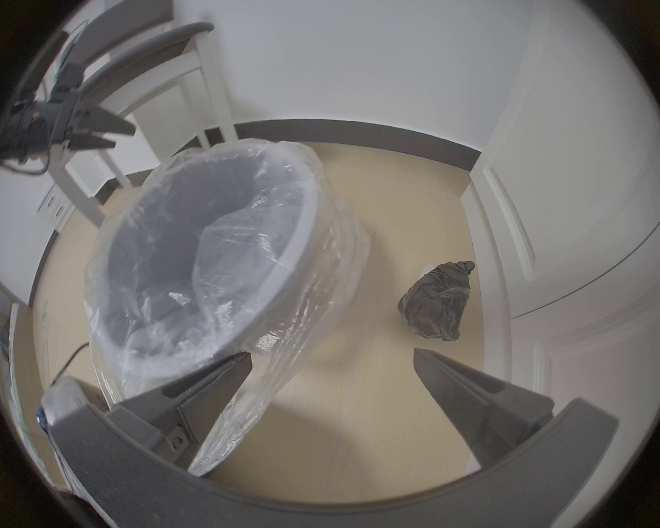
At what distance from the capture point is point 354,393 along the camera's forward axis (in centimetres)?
25.3

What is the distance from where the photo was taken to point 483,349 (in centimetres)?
26.7

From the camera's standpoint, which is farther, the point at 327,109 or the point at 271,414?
the point at 327,109

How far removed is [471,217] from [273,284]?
53.5cm

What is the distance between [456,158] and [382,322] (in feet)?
2.182

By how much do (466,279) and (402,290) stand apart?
17.6cm

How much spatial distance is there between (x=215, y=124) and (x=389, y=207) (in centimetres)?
83.7

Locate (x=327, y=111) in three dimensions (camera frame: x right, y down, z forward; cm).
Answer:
(-0.8, -53.9, 50.4)

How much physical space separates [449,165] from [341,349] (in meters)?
0.737

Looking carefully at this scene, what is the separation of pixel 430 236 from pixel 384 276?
0.557 ft

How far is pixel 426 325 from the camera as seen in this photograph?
0.188 meters

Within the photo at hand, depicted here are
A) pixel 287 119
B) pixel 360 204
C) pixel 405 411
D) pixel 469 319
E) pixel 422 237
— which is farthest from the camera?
pixel 287 119

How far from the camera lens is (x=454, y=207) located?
442 mm

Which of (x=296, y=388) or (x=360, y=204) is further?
(x=360, y=204)

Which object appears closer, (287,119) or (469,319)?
(469,319)

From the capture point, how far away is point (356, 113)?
49.4 centimetres

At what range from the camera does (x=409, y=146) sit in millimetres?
543

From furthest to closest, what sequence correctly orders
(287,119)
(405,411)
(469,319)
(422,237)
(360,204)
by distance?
(287,119), (360,204), (422,237), (469,319), (405,411)

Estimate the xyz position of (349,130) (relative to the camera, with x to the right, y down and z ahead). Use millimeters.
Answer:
(72, -489, 550)

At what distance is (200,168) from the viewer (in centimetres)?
17.1

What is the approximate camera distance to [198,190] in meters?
0.181

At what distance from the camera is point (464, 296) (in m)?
0.160

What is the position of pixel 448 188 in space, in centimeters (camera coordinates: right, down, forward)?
(38.2, -24.6, 48.3)
